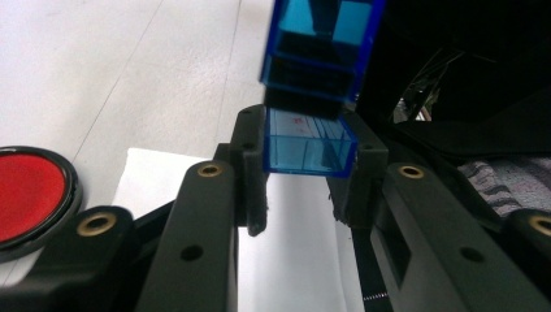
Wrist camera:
1. Is point <111, 173> more distant from the camera than 10 centimetres?
Yes
2. From the camera, how far is point <334, 116> (cm)? Tell me briefly.
Close to 10 centimetres.
3. the depth at point <461, 103> (cm)? Tell me briefly.
37 centimetres.
4. Distance to point <230, 81> exceeds distance to point <153, 239> by how much (cm)? Tell me briefly.
I'd say 21 centimetres.
5. Is point <411, 186> more in the foreground than point <43, 38>?
Yes
6. Measure how far point <111, 173> and point <43, 38> are from each other. (Unit: cm) Tell me briefly.
My estimate is 17 centimetres.
